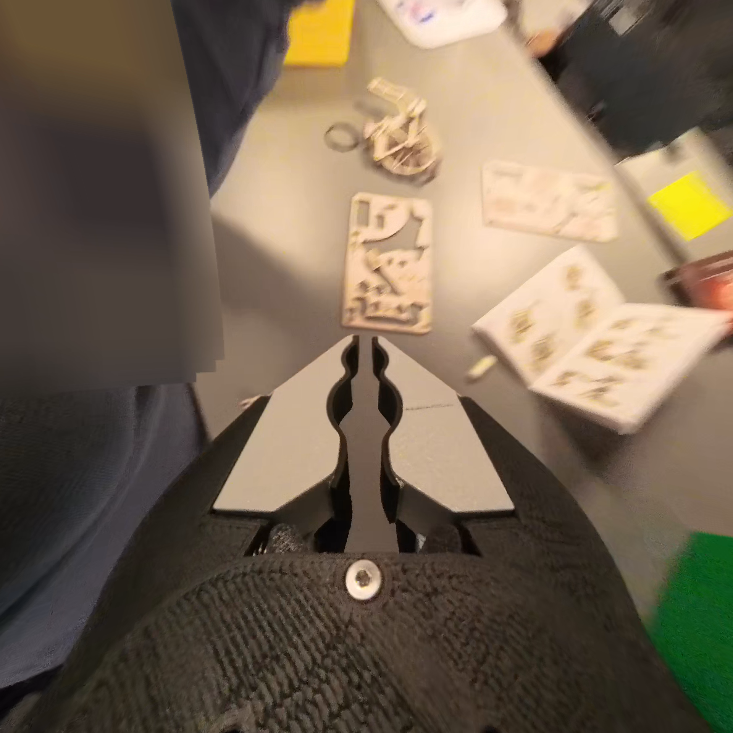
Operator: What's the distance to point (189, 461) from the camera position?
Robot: 27.5 centimeters
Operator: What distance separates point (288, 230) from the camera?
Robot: 34.3 centimeters
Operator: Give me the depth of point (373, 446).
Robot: 29.3 centimeters
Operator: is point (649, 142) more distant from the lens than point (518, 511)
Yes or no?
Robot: yes
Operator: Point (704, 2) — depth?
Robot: 177.6 centimeters
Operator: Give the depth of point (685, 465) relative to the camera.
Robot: 32.1 centimeters
